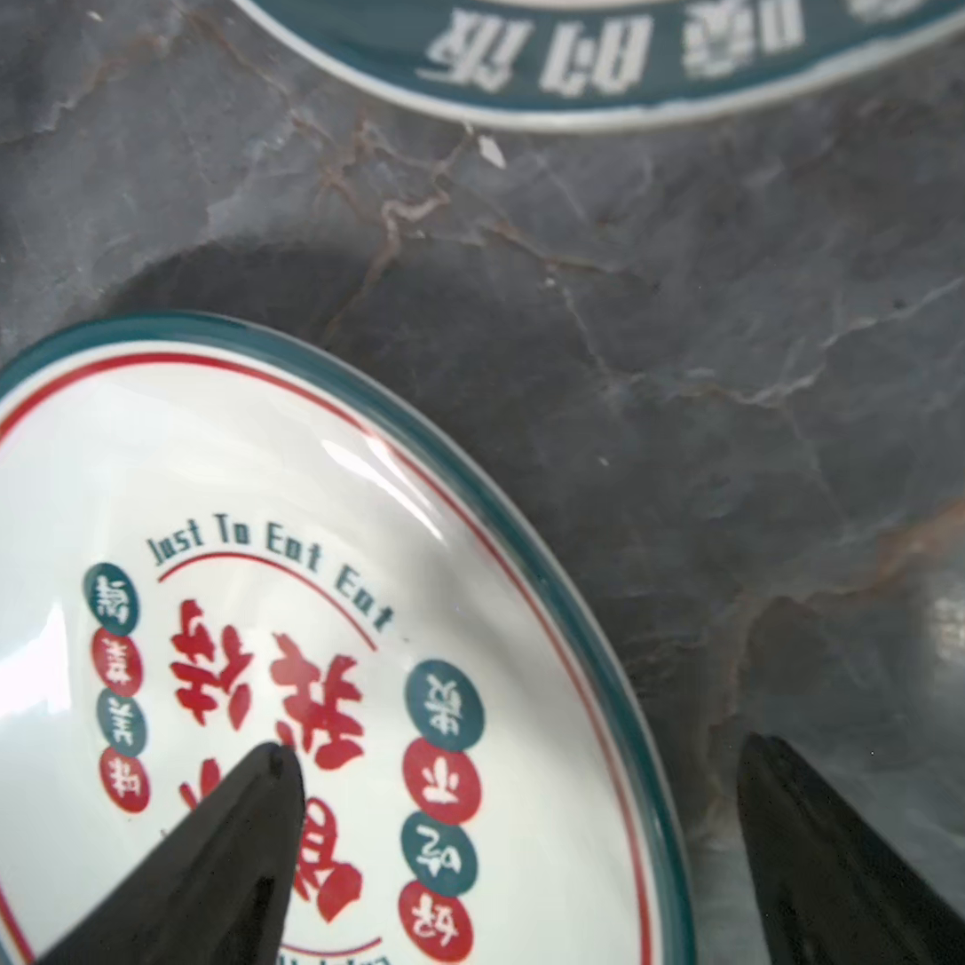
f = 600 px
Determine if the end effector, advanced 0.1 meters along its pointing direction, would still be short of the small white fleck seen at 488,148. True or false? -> false
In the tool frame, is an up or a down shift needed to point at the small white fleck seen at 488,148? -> up
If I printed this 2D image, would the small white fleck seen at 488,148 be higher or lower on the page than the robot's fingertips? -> higher
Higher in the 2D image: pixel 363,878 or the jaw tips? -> the jaw tips
